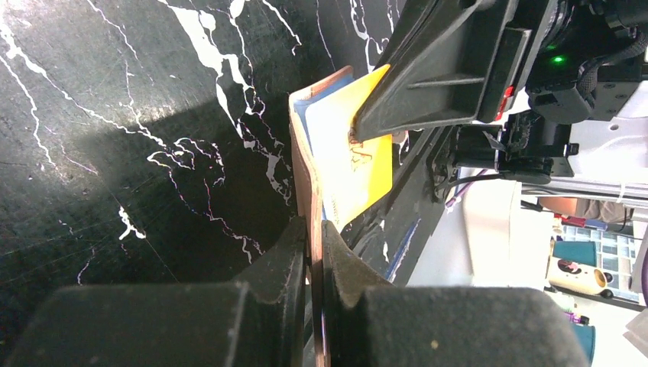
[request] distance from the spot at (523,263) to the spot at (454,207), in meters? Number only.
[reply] 2.41
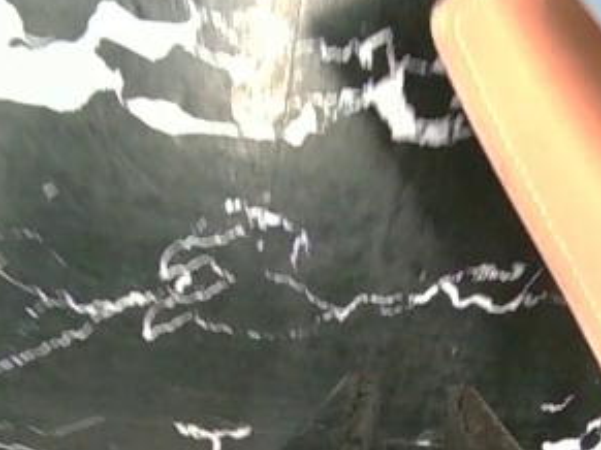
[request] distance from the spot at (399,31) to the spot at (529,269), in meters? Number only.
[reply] 0.07
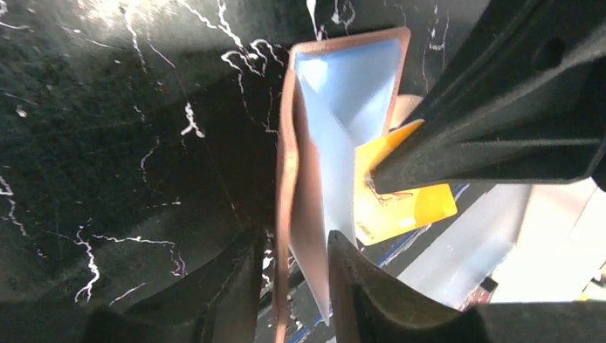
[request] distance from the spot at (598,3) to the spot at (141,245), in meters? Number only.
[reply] 0.17
